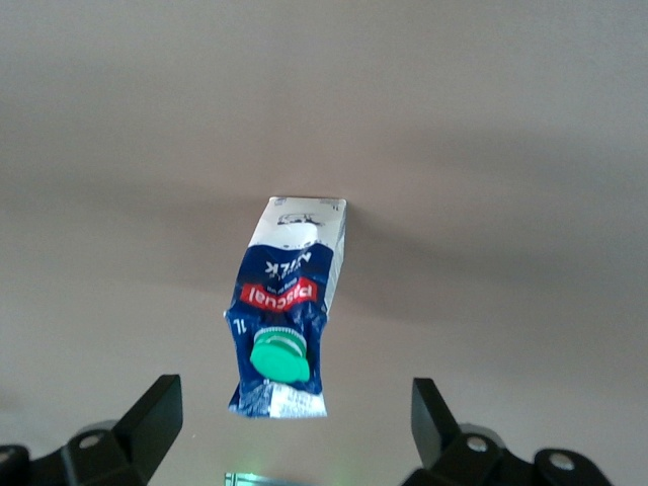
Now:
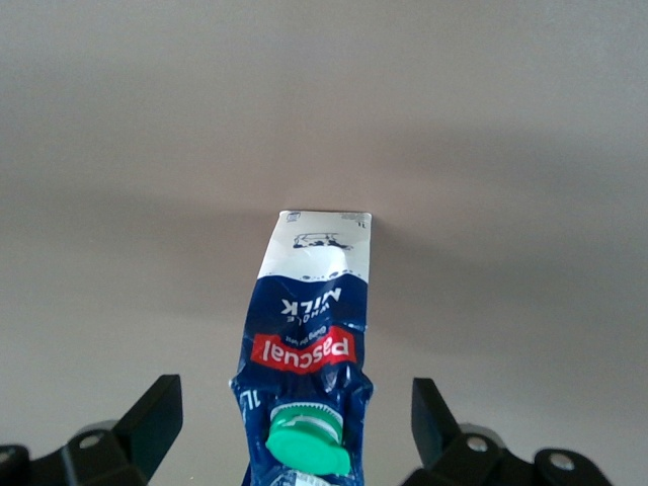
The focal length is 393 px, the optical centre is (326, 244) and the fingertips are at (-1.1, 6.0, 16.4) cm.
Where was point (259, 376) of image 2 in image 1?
[246, 310]
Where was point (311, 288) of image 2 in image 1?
[289, 254]
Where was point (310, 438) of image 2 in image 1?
[280, 352]
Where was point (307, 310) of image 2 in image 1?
[285, 269]
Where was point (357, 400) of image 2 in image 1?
[315, 327]
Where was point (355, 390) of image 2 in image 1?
[314, 319]
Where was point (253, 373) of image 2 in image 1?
[241, 308]
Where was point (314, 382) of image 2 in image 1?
[286, 316]
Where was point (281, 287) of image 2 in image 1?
[266, 252]
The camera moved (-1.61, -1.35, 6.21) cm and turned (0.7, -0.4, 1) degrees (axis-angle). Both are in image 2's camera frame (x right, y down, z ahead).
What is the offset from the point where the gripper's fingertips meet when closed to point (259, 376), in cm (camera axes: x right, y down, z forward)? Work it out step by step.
Same point in image 1: (246, 310)
Lens distortion: small
Without the rotation = (246, 310) rotated by (-0.7, 0.4, -1) degrees = (250, 316)
Disparity in y = 316 - 376 = -60 px
Pixels from centre = 316 - 244 = 72 px
Depth = (focal length × move down - pixels from centre × move ahead) / disparity = (393 × (-1.35) - 72 × 6.21) / (-60) = (-530.55 - 447.12) / (-60) = -977.67 / (-60) = 16.3 cm
Right of the camera = (x - centre x) × depth / focal length = (259 - 326) × 16.3 / 393 = -2.8 cm
Down from the camera = (y - centre y) × depth / focal length = (376 - 244) × 16.3 / 393 = 5.5 cm
From the fingertips = (right, down, depth) - fingertips = (-2.8, 5.5, 16.3) - (-1.1, 6.0, 16.4) = (-1.7, -0.5, -0.1) cm
Is that point where the fingertips would close? yes
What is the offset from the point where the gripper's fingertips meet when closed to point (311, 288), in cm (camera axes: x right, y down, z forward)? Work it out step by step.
Same point in image 1: (289, 254)
Lens distortion: small
Without the rotation = (289, 254) rotated by (-0.7, 0.4, -1) degrees = (292, 259)
Disparity in y = 259 - 288 = -29 px
Pixels from centre = 259 - 244 = 15 px
Depth = (focal length × move down - pixels from centre × move ahead) / disparity = (393 × (-1.35) - 15 × 6.21) / (-29) = (-530.55 - 93.15) / (-29) = -623.7 / (-29) = 21.5 cm
Right of the camera = (x - centre x) × depth / focal length = (311 - 326) × 21.5 / 393 = -0.8 cm
Down from the camera = (y - centre y) × depth / focal length = (288 - 244) × 21.5 / 393 = 2.4 cm
From the fingertips = (right, down, depth) - fingertips = (-0.8, 2.4, 21.5) - (-1.1, 6.0, 16.4) = (0.3, -3.6, 5.1) cm
Is that point where the fingertips would close? no
